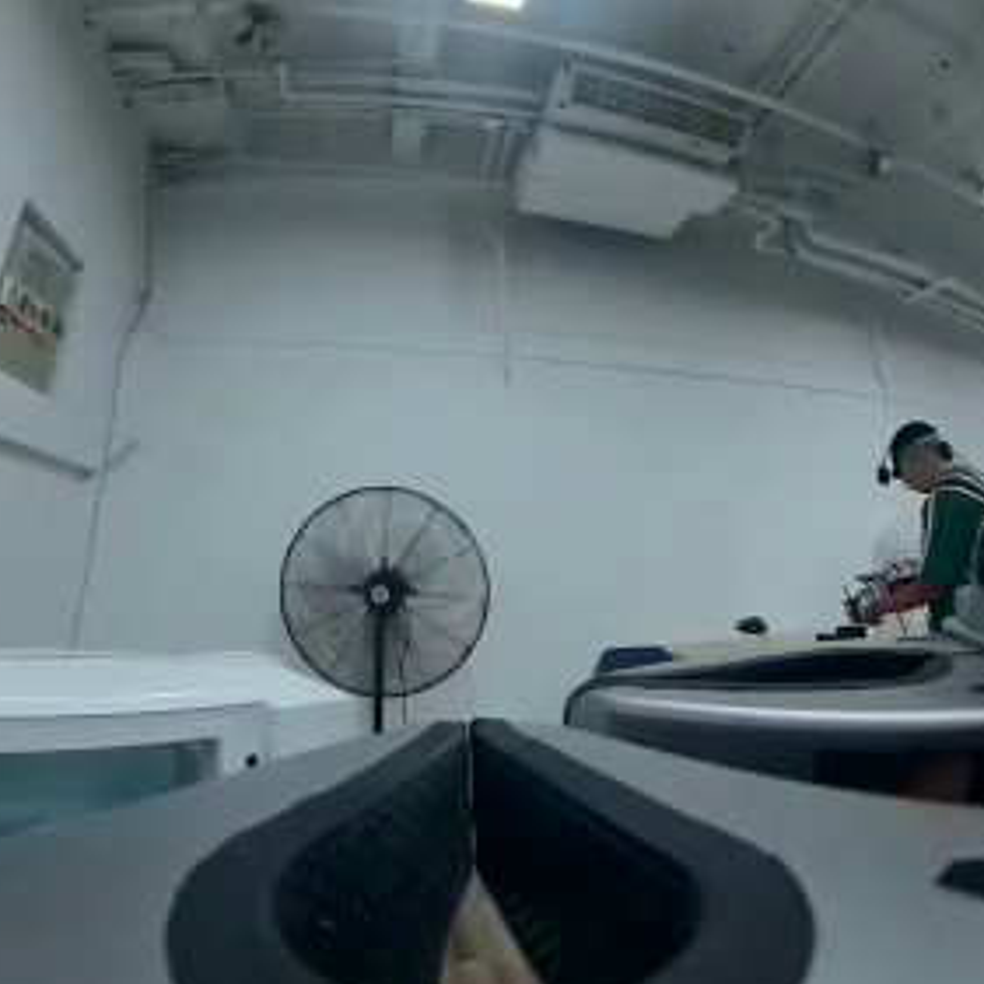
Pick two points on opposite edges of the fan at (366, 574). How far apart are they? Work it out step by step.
Actual size ≈ 77.5 cm
Edge pixels: (309, 517), (457, 665)
Size in pixels = √((457 - 309)² + (665 - 517)²) = 209 px
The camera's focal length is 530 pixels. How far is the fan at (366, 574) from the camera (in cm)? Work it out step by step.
Distance = focal length · actual size / size in pixels = 530 · 77.5 / 209 = 196.5 cm
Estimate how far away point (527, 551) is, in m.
2.23
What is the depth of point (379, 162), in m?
2.41
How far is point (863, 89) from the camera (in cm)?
191.1
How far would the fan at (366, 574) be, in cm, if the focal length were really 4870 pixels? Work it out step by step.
Distance = focal length · actual size / size in pixels = 4870 · 77.5 / 209 = 1805.9 cm
